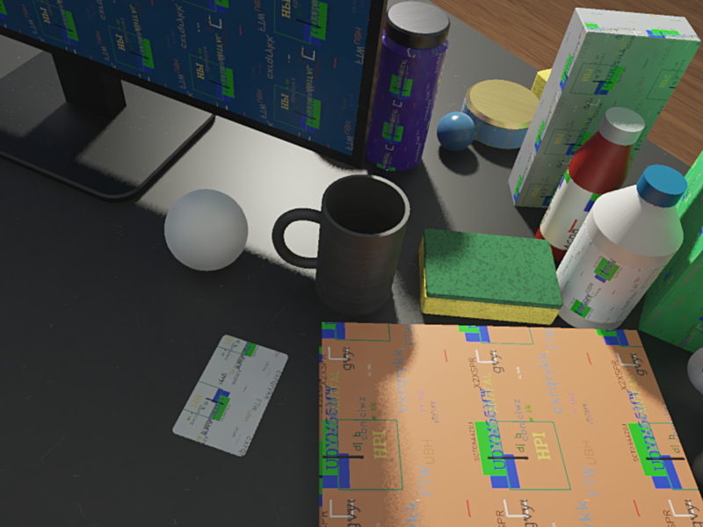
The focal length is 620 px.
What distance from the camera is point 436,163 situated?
638 mm

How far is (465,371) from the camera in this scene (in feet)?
1.45

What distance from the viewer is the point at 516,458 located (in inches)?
15.89

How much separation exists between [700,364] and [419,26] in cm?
34.2

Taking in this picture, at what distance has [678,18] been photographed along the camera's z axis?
0.49 m

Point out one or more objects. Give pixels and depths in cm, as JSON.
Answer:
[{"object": "ball", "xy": [206, 229], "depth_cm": 47.4}, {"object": "jar", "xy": [407, 84], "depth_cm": 53.9}, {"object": "card", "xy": [231, 395], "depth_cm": 45.0}, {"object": "bottle", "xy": [621, 249], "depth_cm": 44.6}]

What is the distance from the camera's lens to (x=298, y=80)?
47.4cm

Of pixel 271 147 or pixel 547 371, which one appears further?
pixel 271 147

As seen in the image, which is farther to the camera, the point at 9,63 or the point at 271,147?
the point at 9,63

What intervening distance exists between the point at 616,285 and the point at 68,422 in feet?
1.34

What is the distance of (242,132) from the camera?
641 mm

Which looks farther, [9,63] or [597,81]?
[9,63]

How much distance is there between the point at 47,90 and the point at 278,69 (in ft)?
1.00

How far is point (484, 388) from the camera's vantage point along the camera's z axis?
1.426ft

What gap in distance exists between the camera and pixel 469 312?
509mm

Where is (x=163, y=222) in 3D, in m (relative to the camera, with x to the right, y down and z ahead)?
(-0.168, -0.036, 0.551)

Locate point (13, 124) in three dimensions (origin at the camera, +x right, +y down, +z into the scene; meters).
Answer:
(-0.328, -0.135, 0.601)

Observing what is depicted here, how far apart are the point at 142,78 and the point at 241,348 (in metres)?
0.26
